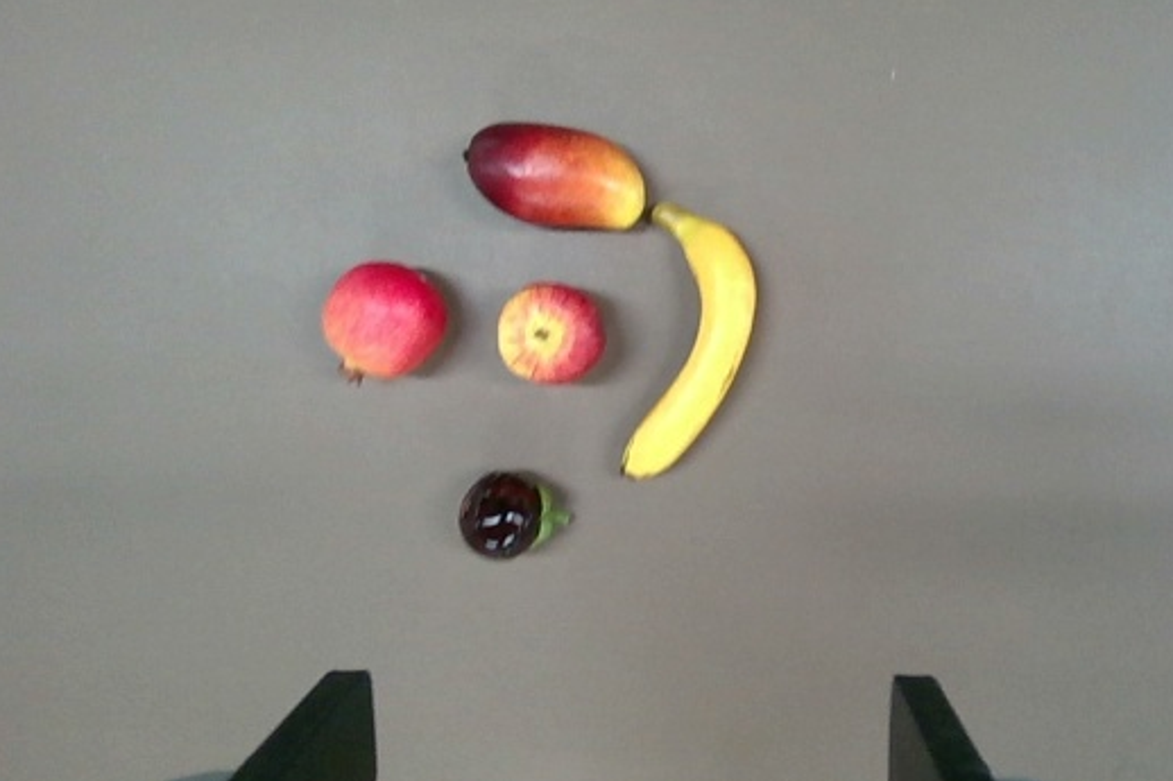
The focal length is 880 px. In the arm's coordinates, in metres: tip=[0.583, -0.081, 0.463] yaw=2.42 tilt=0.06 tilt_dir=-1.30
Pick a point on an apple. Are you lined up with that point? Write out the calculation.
Apple: at (551, 322)
Spot straight below the gripper: (708, 440)
Error right in the picture: about -0.098 m
Error up in the picture: about 0.086 m
Picture right, in the arm's axes = (cos(yaw), sin(yaw)) = (cos(2.42), sin(2.42)) = (-0.751, 0.661)
Picture up, in the arm's axes = (-sin(yaw), cos(yaw)) = (-0.661, -0.751)
Move = error right * picture right + error up * picture up = -0.098 * (-0.751, 0.661) + 0.086 * (-0.661, -0.751) = (0.017, -0.129) m
Goal = tip + move = (0.583, -0.081) + (0.017, -0.129) = (0.600, -0.210) m
Distance to move = sqrt(0.017^2 + (-0.129)^2) = 0.130 m
Lined up (within 0.02 m)? 0.130 >= 0.02, so no
